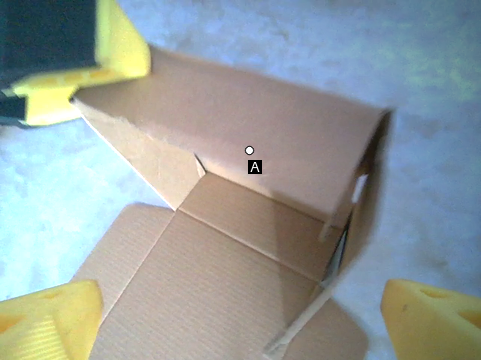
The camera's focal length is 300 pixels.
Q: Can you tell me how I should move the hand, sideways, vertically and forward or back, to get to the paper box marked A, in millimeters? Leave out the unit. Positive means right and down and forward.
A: (3, -32, 46)
